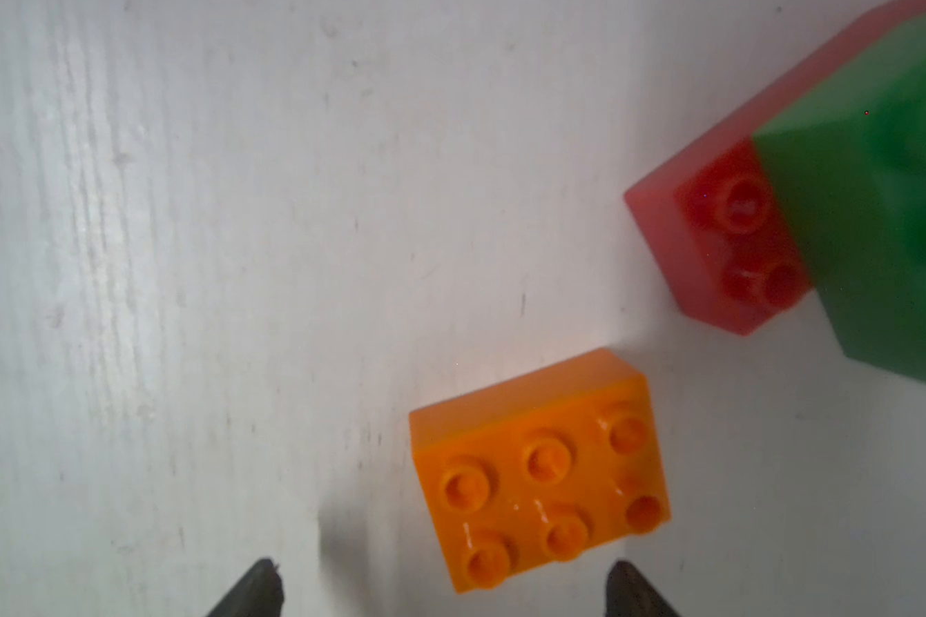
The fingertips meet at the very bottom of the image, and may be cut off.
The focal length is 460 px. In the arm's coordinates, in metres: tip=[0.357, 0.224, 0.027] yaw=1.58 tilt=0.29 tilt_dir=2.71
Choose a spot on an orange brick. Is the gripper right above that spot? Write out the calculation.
Orange brick: pixel (541, 476)
Going straight down, the gripper lands at: (427, 526)
Gap right in the image: about 0.019 m
Gap up in the image: about 0.025 m
Image right, in the arm's axes = (cos(yaw), sin(yaw)) = (cos(1.58), sin(1.58)) = (-0.009, 1.000)
Image up, in the arm's axes = (-sin(yaw), cos(yaw)) = (-1.000, -0.009)
Move = gap right * image right + gap up * image up = 0.019 * (-0.009, 1.000) + 0.025 * (-1.000, -0.009) = (-0.025, 0.019) m
New position = tip + move = (0.357, 0.224) + (-0.025, 0.019) = (0.332, 0.243) m
Distance to move = sqrt((-0.025)^2 + 0.019^2) = 0.031 m
Lined up (within 0.02 m)? 0.031 >= 0.02, so no
